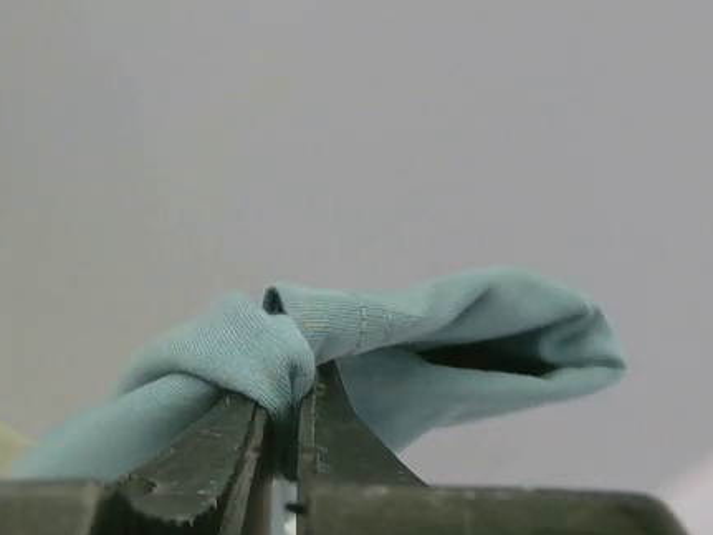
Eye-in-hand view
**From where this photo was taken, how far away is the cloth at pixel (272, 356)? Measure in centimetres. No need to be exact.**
Approximately 12 centimetres.

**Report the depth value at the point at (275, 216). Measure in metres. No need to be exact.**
Approximately 0.53 metres.

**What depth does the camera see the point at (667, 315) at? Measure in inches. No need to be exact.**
Approximately 20 inches.

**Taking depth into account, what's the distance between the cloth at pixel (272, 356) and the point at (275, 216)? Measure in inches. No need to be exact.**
Approximately 16 inches.

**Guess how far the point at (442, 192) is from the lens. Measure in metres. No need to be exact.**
Approximately 0.50 metres.

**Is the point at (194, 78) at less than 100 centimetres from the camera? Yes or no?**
Yes.

